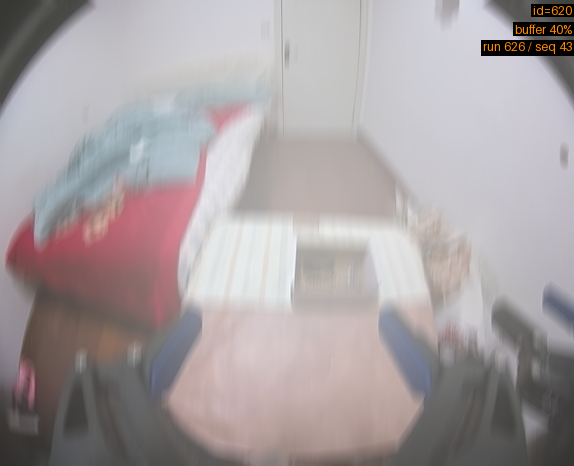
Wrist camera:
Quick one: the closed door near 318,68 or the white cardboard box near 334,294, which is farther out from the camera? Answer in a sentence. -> Of the white cardboard box near 334,294 and the closed door near 318,68, the more distant from the viewpoint is the closed door.
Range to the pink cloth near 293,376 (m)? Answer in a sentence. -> From where the picture was taken, the pink cloth near 293,376 is about 0.359 m away.
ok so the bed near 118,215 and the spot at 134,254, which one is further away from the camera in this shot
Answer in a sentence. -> Between the bed near 118,215 and the spot at 134,254, the more distant from the lens is the bed near 118,215.
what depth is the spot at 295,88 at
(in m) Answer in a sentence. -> The spot at 295,88 lies at roughly 1.890 m from the camera.
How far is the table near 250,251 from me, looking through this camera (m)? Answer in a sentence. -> The camera depth at the table near 250,251 is 0.564 m.
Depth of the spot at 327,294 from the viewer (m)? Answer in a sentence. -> From the viewpoint of this photo, the spot at 327,294 is 0.427 m away.
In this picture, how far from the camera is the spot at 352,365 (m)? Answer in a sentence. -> From the lens, the spot at 352,365 is about 0.371 m away.
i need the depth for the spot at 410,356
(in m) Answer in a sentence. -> The depth of the spot at 410,356 is 0.074 m.
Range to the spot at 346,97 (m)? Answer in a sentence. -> The spot at 346,97 appears at a camera distance of 1.954 m.
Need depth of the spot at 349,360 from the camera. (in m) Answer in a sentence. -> In camera coordinates, the spot at 349,360 has a depth of 0.378 m.
